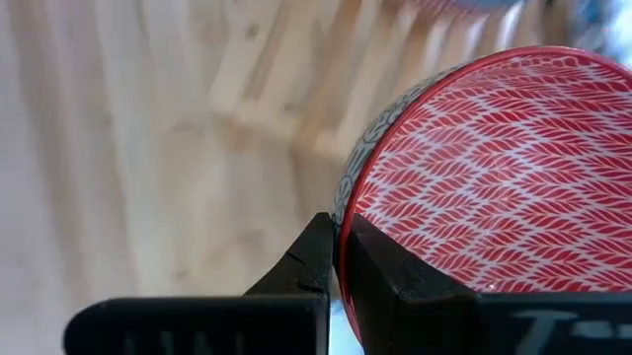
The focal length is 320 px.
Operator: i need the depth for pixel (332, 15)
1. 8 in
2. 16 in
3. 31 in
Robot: 2.
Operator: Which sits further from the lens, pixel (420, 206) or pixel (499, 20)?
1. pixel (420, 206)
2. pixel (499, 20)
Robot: 2.
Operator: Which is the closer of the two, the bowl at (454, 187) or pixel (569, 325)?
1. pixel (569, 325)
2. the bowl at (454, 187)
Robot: 1.
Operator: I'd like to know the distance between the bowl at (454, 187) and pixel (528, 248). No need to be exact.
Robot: 2 in
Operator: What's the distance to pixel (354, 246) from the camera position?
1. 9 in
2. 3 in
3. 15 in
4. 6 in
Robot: 2.
